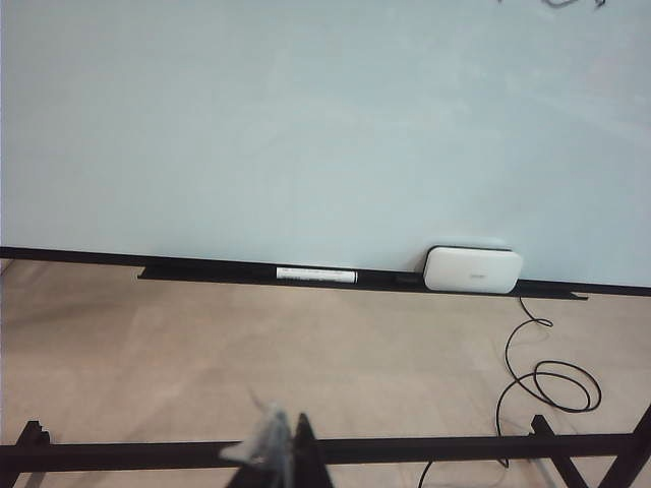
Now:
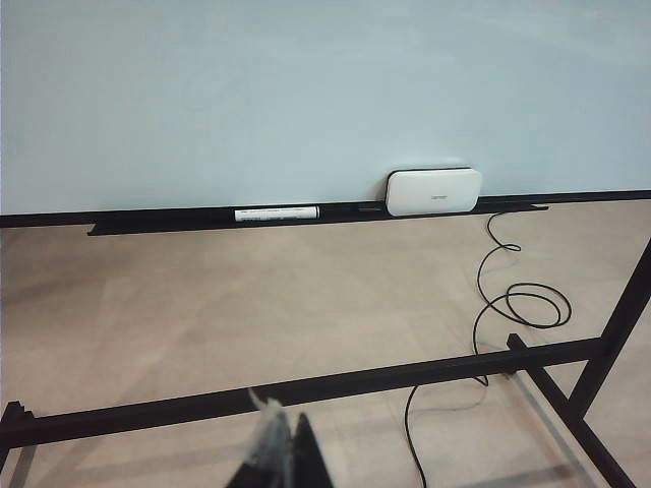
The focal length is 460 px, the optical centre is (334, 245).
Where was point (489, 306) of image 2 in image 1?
[516, 382]
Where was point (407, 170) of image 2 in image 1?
[448, 246]
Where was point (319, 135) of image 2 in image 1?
[366, 206]
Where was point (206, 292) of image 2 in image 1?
[231, 331]
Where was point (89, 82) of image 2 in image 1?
[161, 140]
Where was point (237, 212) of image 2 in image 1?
[279, 270]
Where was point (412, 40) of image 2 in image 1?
[466, 127]
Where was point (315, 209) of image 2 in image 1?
[354, 274]
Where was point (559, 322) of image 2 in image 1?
[588, 408]
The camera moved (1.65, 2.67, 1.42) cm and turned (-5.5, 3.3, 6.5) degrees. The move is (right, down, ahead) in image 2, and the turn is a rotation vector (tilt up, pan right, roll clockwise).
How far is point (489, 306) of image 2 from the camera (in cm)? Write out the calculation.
Same point in image 1: (516, 382)
Lens distortion: small
Corrected for the turn = (516, 382) rotated by (5.5, -3.3, -6.5) degrees = (494, 314)
Shift in y = 314 - 306 = 8 px, too small to triangulate
Depth ~ 157.1 cm
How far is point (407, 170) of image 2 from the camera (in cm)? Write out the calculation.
Same point in image 1: (448, 246)
Lens distortion: small
Corrected for the turn = (448, 246) rotated by (5.5, -3.3, -6.5) degrees = (418, 191)
Shift in y = 191 - 170 = 21 px
Pixels from centre = 191 - 245 = -54 px
Depth = (focal length * move down - pixels from centre * move ahead) / shift = (460 * 2.67 - (-54) * 1.42) / 21 = (1228.2 - (-76.68)) / 21 = 1304.88 / 21 = 62.1 cm
